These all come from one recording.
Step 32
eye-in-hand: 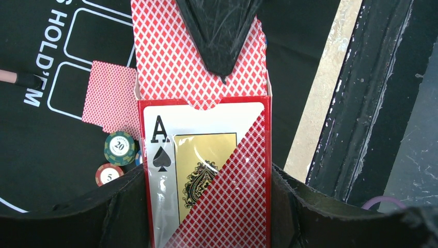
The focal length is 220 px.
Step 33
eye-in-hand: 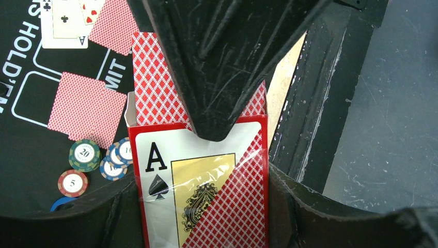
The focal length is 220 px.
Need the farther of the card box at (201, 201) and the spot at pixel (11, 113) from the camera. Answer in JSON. {"estimate": "spot at pixel (11, 113)"}
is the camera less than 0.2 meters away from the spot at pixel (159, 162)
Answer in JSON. {"estimate": true}
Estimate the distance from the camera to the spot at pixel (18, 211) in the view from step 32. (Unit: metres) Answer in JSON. {"estimate_m": 0.313}
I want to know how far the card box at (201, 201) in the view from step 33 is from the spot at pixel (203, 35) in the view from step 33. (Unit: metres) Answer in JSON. {"estimate_m": 0.074}
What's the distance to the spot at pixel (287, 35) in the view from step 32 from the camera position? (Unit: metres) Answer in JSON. {"estimate_m": 0.314}
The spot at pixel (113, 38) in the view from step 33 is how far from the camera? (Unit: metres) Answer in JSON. {"estimate_m": 0.337}
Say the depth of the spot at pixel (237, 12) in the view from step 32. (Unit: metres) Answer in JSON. {"estimate_m": 0.097}
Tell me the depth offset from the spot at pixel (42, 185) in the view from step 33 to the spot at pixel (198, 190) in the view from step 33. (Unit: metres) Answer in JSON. {"estimate_m": -0.215}
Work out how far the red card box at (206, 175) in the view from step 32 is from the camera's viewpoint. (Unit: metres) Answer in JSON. {"estimate_m": 0.109}
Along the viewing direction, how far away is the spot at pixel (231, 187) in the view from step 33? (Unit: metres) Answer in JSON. {"estimate_m": 0.108}
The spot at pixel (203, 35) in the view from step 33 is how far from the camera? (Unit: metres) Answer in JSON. {"estimate_m": 0.066}
